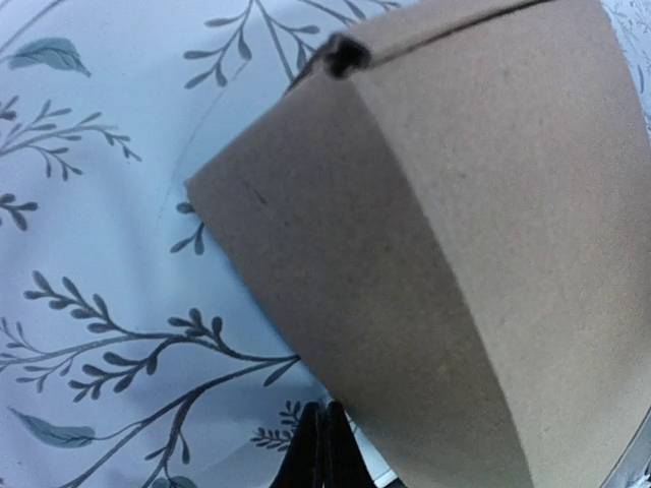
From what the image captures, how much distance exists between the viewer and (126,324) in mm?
76

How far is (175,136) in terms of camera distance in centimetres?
7.7

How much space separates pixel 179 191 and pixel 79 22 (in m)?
0.06

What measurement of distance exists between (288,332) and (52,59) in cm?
9.7

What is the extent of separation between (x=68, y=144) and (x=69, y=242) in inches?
0.95

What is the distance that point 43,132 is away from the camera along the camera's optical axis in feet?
0.21

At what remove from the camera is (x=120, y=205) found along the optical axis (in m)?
0.07

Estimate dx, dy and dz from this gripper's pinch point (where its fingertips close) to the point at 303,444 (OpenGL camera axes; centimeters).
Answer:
(-0.5, 0.6, 2.3)

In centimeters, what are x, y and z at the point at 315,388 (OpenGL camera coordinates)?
(-0.2, -4.4, -9.5)

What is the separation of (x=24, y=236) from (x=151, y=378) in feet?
0.16

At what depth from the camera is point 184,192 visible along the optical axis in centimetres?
7.9

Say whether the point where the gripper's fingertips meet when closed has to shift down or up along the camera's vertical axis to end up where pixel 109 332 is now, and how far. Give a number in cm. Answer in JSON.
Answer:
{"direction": "up", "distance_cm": 2.9}

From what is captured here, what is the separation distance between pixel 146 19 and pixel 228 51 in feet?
0.08

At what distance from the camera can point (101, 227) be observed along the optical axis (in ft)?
0.24

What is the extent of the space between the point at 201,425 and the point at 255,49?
0.10 meters

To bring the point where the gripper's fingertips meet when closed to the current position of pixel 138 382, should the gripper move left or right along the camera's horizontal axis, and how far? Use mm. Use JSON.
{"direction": "left", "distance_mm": 49}

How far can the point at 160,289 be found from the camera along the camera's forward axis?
79 mm

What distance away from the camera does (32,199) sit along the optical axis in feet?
0.21

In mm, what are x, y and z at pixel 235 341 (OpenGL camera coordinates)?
(-23, -27, -86)

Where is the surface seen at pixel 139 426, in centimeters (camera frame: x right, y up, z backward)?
(-5.1, -5.3, -7.8)

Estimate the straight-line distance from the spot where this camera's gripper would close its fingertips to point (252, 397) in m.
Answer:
0.02

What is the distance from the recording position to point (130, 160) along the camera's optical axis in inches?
2.91
